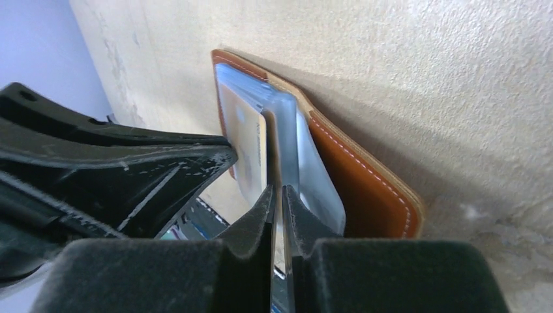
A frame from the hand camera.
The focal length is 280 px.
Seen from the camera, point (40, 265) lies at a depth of 0.16 meters.
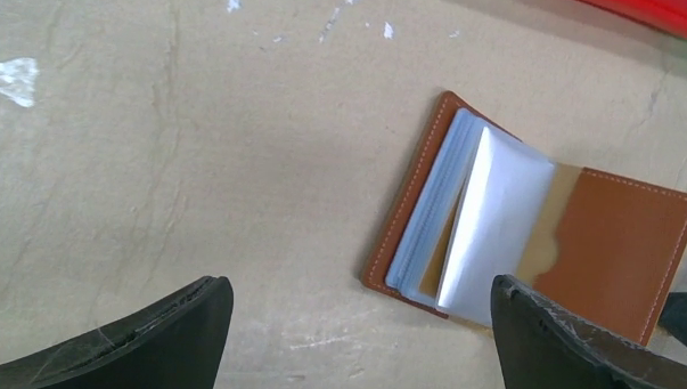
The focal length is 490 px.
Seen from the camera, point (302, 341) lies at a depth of 0.23 meters.
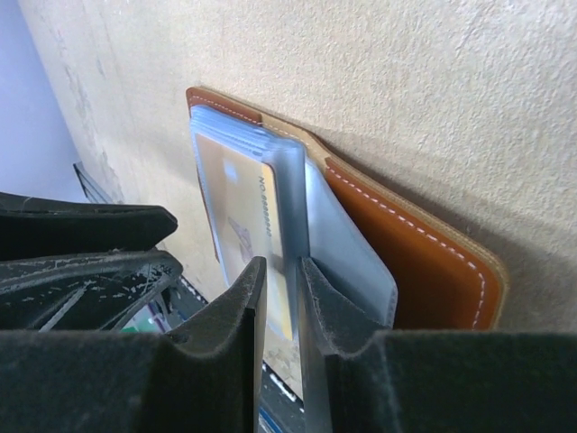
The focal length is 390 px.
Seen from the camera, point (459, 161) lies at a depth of 0.09 meters.
